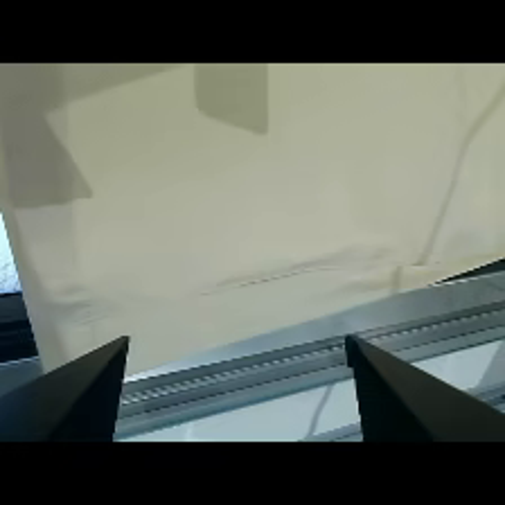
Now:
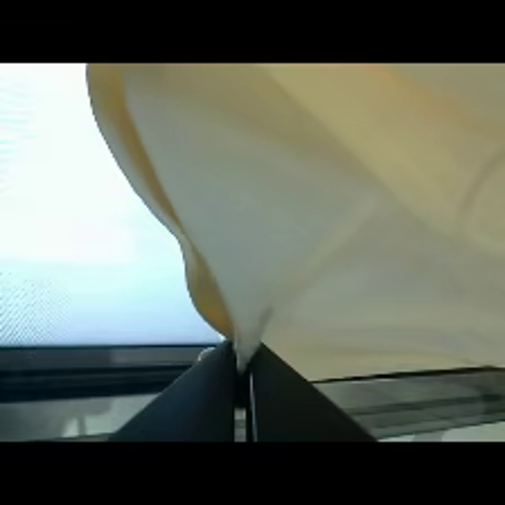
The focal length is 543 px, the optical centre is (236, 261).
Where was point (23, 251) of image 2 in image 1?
out of view
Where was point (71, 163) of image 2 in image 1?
out of view
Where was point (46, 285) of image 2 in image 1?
out of view
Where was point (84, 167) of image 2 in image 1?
out of view
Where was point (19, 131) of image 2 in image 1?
out of view
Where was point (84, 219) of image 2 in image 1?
out of view
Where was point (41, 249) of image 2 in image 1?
out of view
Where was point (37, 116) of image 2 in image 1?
out of view
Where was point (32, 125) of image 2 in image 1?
out of view
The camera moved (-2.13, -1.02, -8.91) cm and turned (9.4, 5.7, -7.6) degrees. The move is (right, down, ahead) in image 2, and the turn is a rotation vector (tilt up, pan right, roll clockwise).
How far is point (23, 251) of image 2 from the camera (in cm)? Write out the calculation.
Same point in image 1: out of view, so can't triangulate
Depth: about 25.7 cm
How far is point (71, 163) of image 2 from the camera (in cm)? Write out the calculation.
Same point in image 1: out of view, so can't triangulate
Depth: about 24.7 cm
